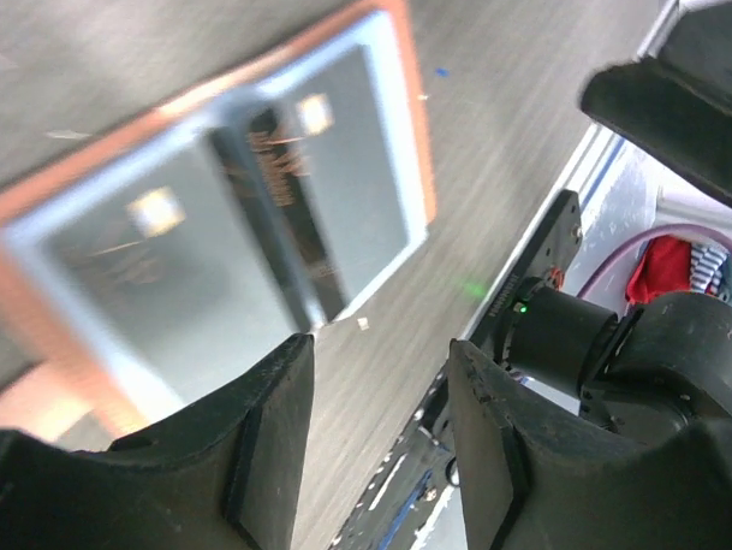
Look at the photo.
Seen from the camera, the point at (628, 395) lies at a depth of 272 millimetres.
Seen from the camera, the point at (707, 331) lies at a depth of 273 millimetres.
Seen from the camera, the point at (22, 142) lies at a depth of 116 millimetres.
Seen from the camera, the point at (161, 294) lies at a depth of 142 millimetres.
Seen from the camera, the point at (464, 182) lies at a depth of 263 millimetres.
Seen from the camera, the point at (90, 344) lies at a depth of 133 millimetres.
